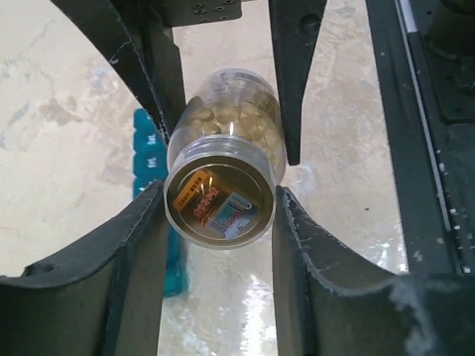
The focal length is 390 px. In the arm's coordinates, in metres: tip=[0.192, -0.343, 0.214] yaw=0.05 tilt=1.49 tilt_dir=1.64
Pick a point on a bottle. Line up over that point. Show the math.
Bottle: pixel (227, 162)
Where the gripper would land: (221, 196)
Error right in the picture ≈ 0.009 m
Error up in the picture ≈ 0.001 m
Picture right, in the arm's axes = (cos(yaw), sin(yaw)) = (cos(0.05), sin(0.05)) = (0.999, 0.050)
Picture up, in the arm's axes = (-sin(yaw), cos(yaw)) = (-0.050, 0.999)
Move = error right × picture right + error up × picture up = 0.009 × (0.999, 0.050) + 0.001 × (-0.050, 0.999) = (0.009, 0.001) m
New position = tip + move = (0.192, -0.343) + (0.009, 0.001) = (0.201, -0.342) m
Distance to move = √(0.009² + 0.001²) = 0.009 m
Lined up to begin with (within 0.02 m)? 0.009 < 0.02, so yes
